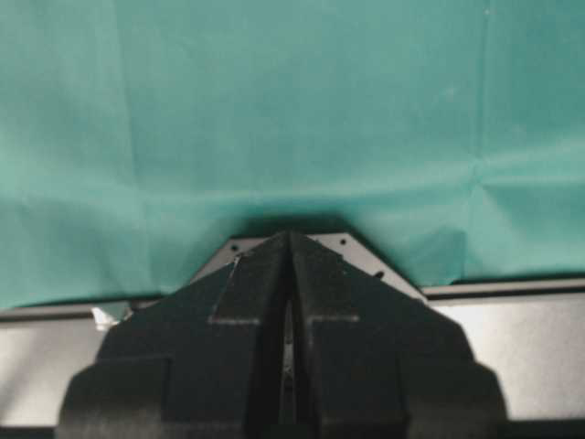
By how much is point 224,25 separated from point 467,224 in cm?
22.5

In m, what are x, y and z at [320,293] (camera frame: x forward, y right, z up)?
(0.109, 0.006, -0.012)

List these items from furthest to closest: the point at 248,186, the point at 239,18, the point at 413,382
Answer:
the point at 248,186 → the point at 239,18 → the point at 413,382

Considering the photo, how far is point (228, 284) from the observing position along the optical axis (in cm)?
11.2

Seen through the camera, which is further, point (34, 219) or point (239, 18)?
point (34, 219)

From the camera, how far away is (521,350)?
491 millimetres

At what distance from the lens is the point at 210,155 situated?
419mm

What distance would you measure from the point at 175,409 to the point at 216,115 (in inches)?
13.66

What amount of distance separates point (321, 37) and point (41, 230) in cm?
24.7

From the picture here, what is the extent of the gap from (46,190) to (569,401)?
463 millimetres

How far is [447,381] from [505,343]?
444 mm

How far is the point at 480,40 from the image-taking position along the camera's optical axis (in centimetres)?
39.2

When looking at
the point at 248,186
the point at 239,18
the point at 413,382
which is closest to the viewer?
the point at 413,382

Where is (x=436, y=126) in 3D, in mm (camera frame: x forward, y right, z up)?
(414, 103, 70)

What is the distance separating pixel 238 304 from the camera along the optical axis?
0.338 ft

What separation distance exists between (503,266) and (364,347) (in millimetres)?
403

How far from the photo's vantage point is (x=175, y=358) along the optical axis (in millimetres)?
83

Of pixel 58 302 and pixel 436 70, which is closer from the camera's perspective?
pixel 436 70

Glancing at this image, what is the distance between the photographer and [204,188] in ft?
1.406

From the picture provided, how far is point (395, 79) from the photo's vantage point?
15.79 inches

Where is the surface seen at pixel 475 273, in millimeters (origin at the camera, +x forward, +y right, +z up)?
(460, 145, -36)

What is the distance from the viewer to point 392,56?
39.5 cm

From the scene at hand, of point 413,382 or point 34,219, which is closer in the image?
point 413,382
